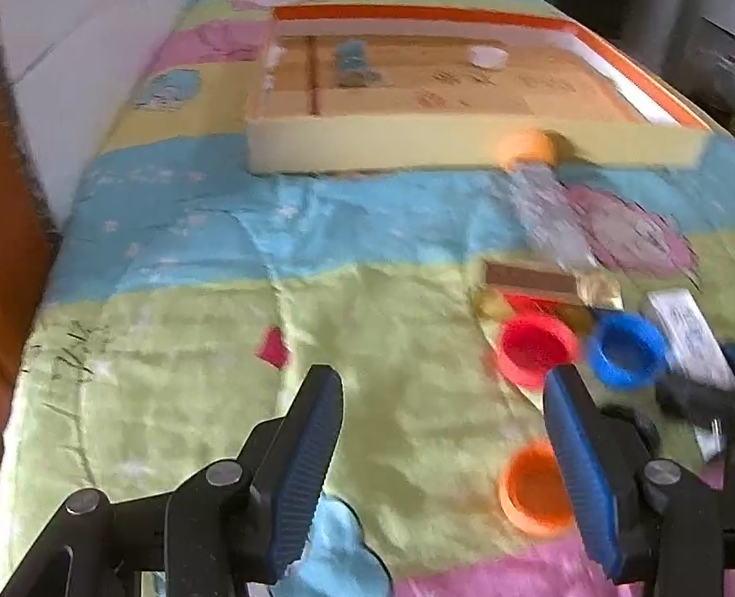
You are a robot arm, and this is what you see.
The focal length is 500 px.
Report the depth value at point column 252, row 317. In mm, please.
194 mm

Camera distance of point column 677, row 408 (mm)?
158 mm

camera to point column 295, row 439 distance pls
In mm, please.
95 mm

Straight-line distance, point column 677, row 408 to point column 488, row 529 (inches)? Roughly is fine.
3 in

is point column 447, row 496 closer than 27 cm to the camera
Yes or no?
Yes

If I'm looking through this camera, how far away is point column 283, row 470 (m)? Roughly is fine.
0.09 m

